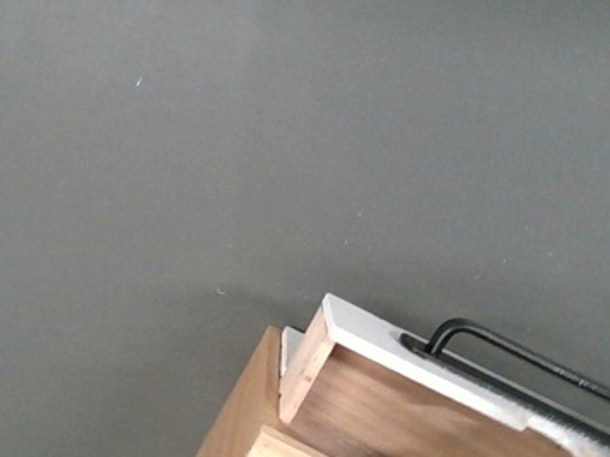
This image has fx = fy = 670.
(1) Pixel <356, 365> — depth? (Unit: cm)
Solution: Roughly 50.1 cm.
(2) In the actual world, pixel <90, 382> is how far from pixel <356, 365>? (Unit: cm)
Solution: 29.0 cm
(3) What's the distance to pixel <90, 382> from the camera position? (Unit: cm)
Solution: It's 63.7 cm away.
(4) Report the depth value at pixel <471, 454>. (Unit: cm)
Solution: Approximately 51.2 cm.
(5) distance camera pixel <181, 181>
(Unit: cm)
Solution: I'd estimate 60.1 cm.
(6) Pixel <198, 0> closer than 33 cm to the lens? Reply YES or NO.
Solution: NO
